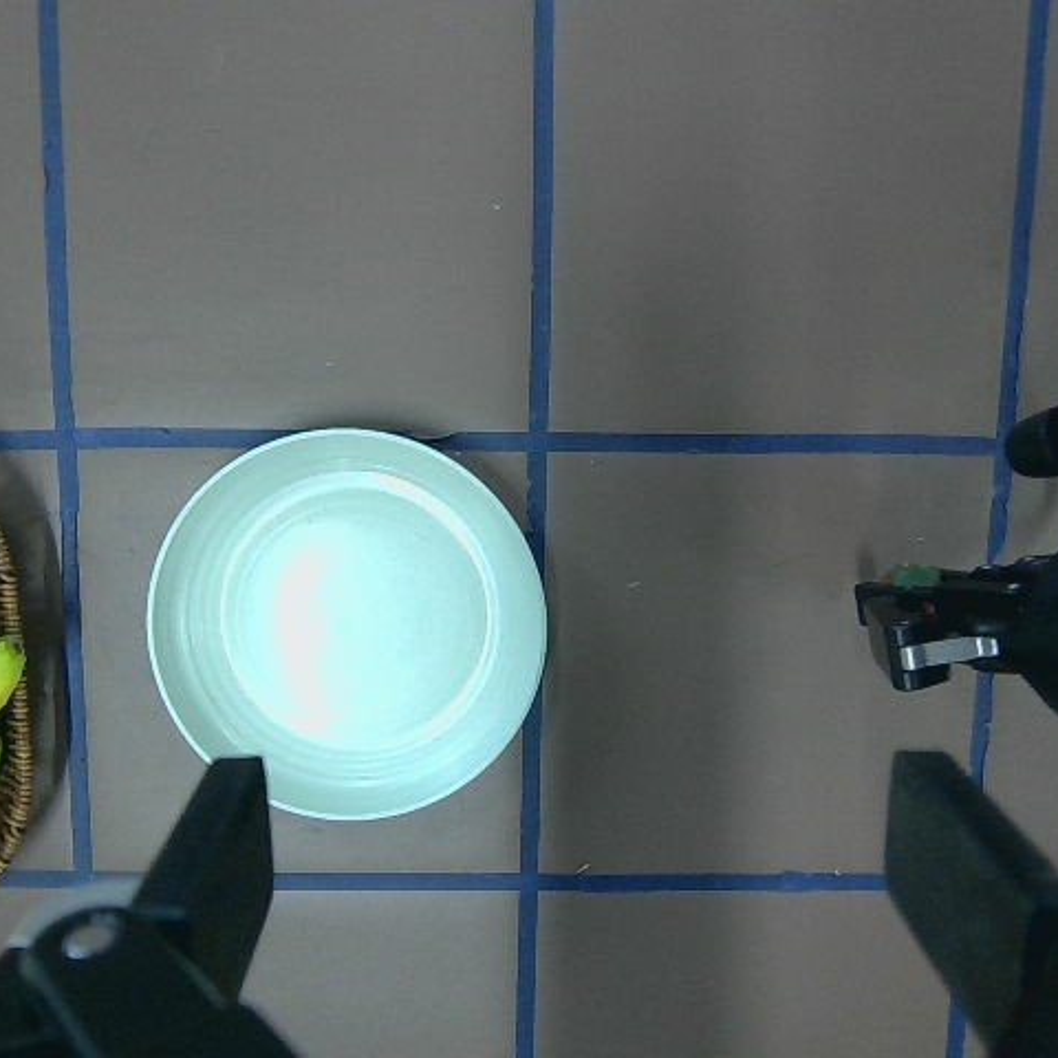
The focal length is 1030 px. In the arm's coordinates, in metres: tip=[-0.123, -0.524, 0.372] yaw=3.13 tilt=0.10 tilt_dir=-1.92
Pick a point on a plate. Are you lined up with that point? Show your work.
Plate: pixel (349, 629)
Where the gripper would land: (519, 527)
Gap right in the image ~ -0.086 m
Gap up in the image ~ -0.054 m
Image right, in the arm's axes = (cos(yaw), sin(yaw)) = (cos(3.13), sin(3.13)) = (-1.000, 0.012)
Image up, in the arm's axes = (-sin(yaw), cos(yaw)) = (-0.012, -1.000)
Move = gap right * image right + gap up * image up = -0.086 * (-1.000, 0.012) + (-0.054) * (-0.012, -1.000) = (0.087, 0.053) m
Goal = tip + move = (-0.123, -0.524) + (0.087, 0.053) = (-0.036, -0.471) m
Length of the move = sqrt(0.087**2 + 0.053**2) = 0.102 m
Lined up (within 0.02 m)? 0.102 >= 0.02, so no
